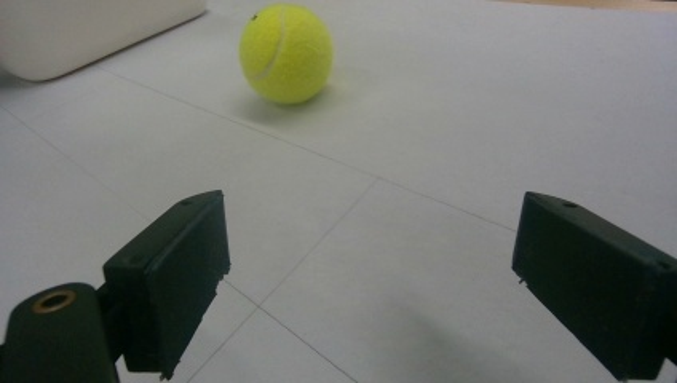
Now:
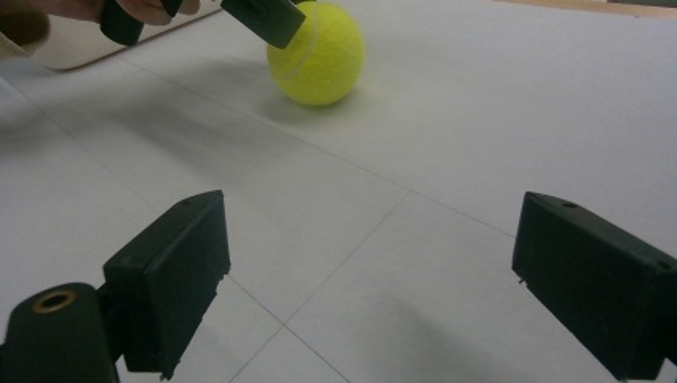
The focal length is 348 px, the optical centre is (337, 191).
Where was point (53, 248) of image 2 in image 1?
[37, 251]
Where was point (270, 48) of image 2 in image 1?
[242, 50]
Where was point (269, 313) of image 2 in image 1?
[246, 297]
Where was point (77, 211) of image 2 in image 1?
[60, 215]
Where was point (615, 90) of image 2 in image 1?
[570, 76]
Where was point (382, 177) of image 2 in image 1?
[352, 168]
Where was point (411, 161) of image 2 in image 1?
[379, 151]
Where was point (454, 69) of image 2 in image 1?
[421, 63]
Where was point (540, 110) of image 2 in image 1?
[501, 98]
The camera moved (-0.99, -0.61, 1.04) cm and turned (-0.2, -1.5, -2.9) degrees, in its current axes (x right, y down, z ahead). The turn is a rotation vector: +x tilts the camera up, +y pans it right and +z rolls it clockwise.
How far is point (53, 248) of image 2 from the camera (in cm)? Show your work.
Match in image 1: (37, 251)
Lens distortion: small
With the camera's turn undone = (37, 251) rotated by (0.2, 1.5, 2.9) degrees = (50, 234)
Parallax in y = 234 - 248 = -14 px
Pixels from centre = 234 - 191 = 43 px
Depth = (focal length * move down - pixels from centre * move ahead) / parallax = (348 * (-0.61) - 43 * 1.04) / (-14) = (-212.28 - 44.72) / (-14) = -257 / (-14) = 18.4 cm
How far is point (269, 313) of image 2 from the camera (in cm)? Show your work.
Match in image 1: (246, 297)
Lens distortion: small
With the camera's turn undone = (246, 297) rotated by (0.2, 1.5, 2.9) degrees = (251, 291)
Parallax in y = 291 - 313 = -22 px
Pixels from centre = 291 - 191 = 100 px
Depth = (focal length * move down - pixels from centre * move ahead) / parallax = (348 * (-0.61) - 100 * 1.04) / (-22) = (-212.28 - 104) / (-22) = -316.28 / (-22) = 14.4 cm
